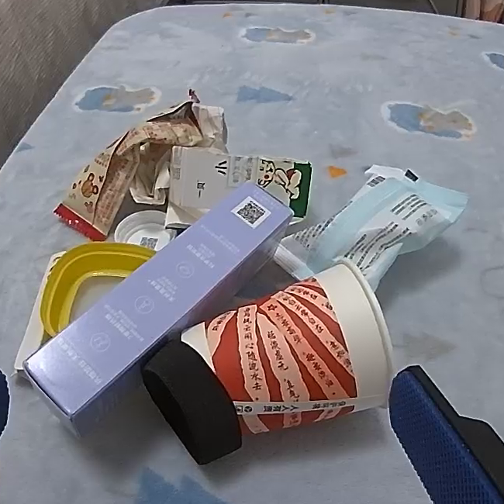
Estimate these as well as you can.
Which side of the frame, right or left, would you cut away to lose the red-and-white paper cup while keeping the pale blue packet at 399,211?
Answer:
Left.
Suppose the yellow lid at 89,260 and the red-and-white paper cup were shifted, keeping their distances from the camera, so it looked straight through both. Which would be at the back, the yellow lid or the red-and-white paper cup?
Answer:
The yellow lid.
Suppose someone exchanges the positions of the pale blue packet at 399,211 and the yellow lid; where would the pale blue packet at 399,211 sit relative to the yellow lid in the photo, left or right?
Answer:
Left.
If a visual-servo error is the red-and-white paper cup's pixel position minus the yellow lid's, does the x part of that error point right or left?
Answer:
Right.
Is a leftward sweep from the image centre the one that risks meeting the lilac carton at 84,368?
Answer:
Yes.
